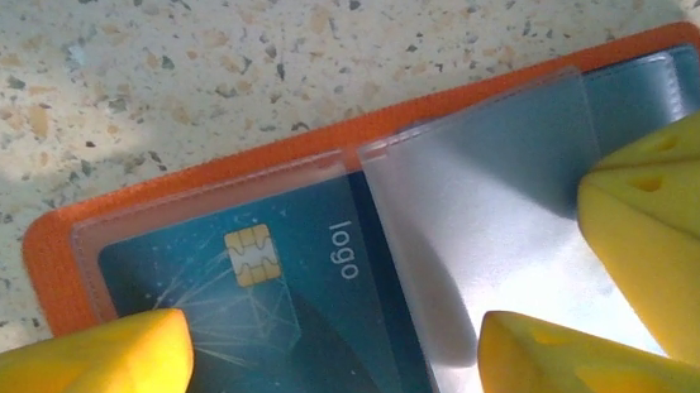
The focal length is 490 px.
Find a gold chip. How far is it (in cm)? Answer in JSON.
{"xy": [255, 255], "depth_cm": 9.6}
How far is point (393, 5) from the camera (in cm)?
9.7
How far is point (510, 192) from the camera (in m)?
0.104
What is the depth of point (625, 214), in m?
0.085
